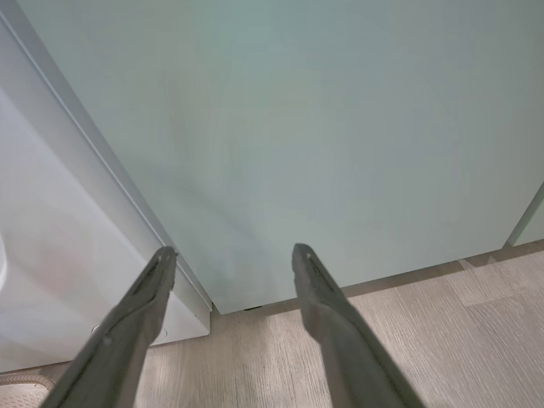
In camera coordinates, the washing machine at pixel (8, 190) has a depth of 204 mm.
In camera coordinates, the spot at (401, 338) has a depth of 462 mm.
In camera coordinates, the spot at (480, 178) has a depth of 328 mm.
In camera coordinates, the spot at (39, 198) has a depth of 216 mm.
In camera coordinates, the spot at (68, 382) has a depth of 52 mm.
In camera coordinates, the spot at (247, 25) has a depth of 175 mm.
